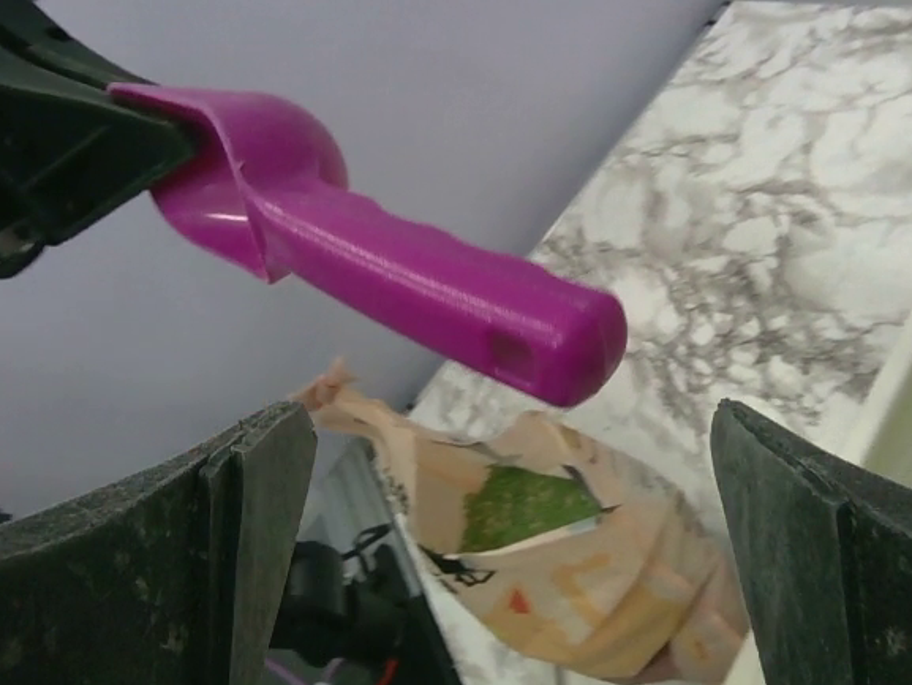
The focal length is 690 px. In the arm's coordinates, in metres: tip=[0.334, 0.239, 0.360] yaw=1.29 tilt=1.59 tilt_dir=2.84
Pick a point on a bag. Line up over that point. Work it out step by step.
Bag: pixel (607, 595)
Spot straight below the gripper: (510, 414)
Offset right in the picture ≈ -0.138 m, after correcting for the viewing angle (in raw pixels, the point is right of the landing spot)
Offset up in the picture ≈ 0.058 m, after correcting for the viewing angle (in raw pixels, the point is below the landing spot)
Picture right, in the arm's axes = (cos(yaw), sin(yaw)) = (cos(1.29), sin(1.29)) = (0.277, 0.961)
Picture up, in the arm's axes = (-sin(yaw), cos(yaw)) = (-0.961, 0.277)
Move = offset right * picture right + offset up * picture up = -0.138 * (0.277, 0.961) + 0.058 * (-0.961, 0.277) = (-0.094, -0.117) m
Goal = tip + move = (0.334, 0.239) + (-0.094, -0.117) = (0.240, 0.122) m
Distance to move = sqrt((-0.094)^2 + (-0.117)^2) = 0.150 m
Lined up before moving (within 0.02 m)? 0.150 >= 0.02, so no
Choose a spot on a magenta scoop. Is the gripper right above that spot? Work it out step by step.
Magenta scoop: pixel (258, 203)
Spot straight below the gripper: (510, 414)
Offset right in the picture ≈ -0.046 m
Offset up in the picture ≈ 0.063 m
Picture right, in the arm's axes = (cos(yaw), sin(yaw)) = (cos(1.29), sin(1.29)) = (0.277, 0.961)
Picture up, in the arm's axes = (-sin(yaw), cos(yaw)) = (-0.961, 0.277)
Move = offset right * picture right + offset up * picture up = -0.046 * (0.277, 0.961) + 0.063 * (-0.961, 0.277) = (-0.073, -0.027) m
Goal = tip + move = (0.334, 0.239) + (-0.073, -0.027) = (0.261, 0.212) m
Distance to move = sqrt((-0.073)^2 + (-0.027)^2) = 0.078 m
Lined up (within 0.02 m)? 0.078 >= 0.02, so no
